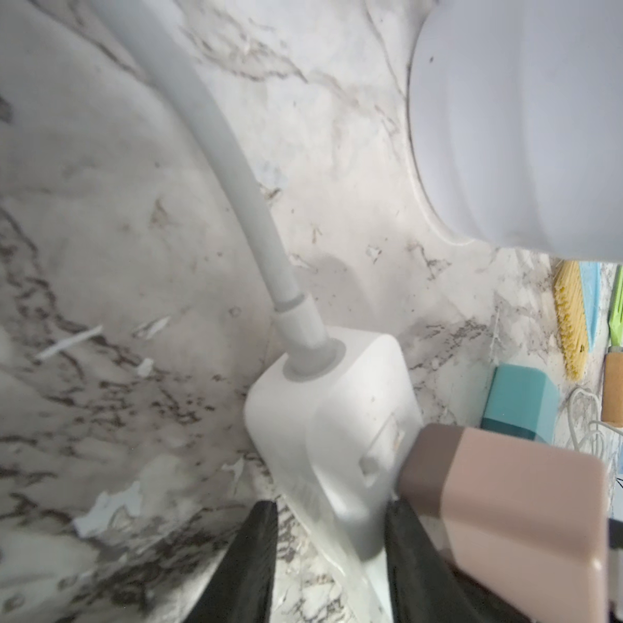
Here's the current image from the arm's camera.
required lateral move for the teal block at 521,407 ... right
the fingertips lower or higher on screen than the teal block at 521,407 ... lower
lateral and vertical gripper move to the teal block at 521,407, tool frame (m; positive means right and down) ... 0.10, 0.04
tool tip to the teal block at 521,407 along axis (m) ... 0.08
